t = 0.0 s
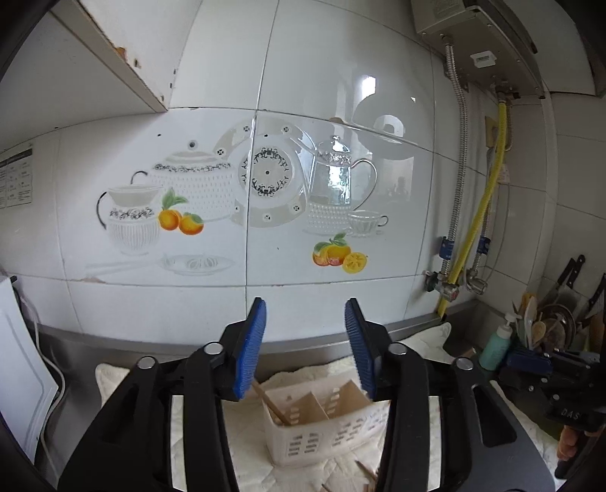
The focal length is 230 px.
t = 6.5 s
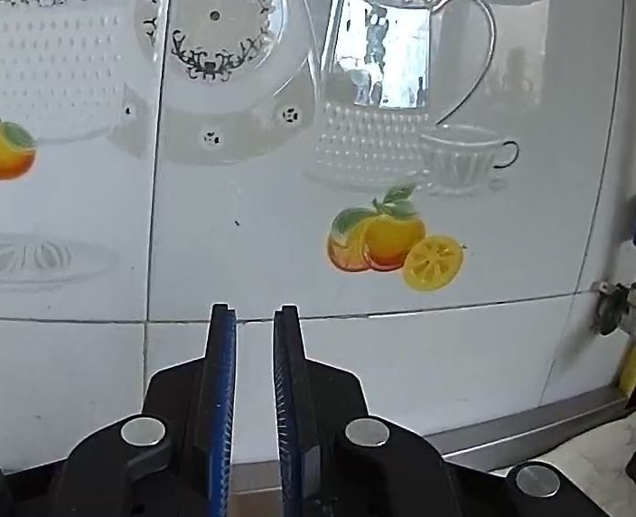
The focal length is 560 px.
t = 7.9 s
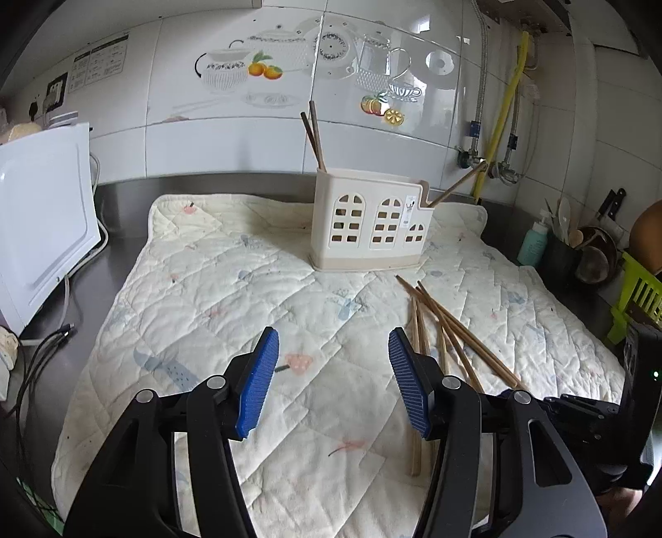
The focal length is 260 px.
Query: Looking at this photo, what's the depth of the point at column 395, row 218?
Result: 14.3 inches
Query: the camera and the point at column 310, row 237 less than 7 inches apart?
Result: no
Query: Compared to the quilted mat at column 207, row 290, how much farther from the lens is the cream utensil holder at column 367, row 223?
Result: 2.3 inches
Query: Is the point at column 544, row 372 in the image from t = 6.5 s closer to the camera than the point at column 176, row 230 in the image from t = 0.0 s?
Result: no
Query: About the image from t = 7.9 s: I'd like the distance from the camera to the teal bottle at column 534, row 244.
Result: 19.9 inches
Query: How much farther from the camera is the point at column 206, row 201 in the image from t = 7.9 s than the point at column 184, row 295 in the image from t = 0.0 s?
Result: 4.4 inches
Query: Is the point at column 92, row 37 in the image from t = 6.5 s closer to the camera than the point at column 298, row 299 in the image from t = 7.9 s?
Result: yes
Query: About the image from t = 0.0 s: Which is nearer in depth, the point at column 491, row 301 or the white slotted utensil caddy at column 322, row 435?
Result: the white slotted utensil caddy at column 322, row 435
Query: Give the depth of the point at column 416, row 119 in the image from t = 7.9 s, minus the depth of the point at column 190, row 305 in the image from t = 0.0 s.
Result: 6.0 inches
